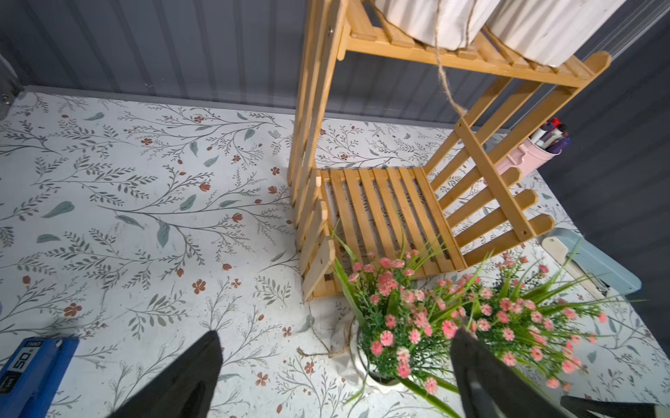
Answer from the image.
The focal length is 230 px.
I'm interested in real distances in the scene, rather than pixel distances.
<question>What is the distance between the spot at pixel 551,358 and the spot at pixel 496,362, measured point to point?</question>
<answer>10.0 inches or so.</answer>
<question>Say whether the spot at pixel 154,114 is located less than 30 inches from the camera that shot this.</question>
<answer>yep</answer>
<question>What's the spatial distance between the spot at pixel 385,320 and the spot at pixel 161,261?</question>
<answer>approx 11.7 inches</answer>
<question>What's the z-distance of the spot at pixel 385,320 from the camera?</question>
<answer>8.0 inches or so.</answer>
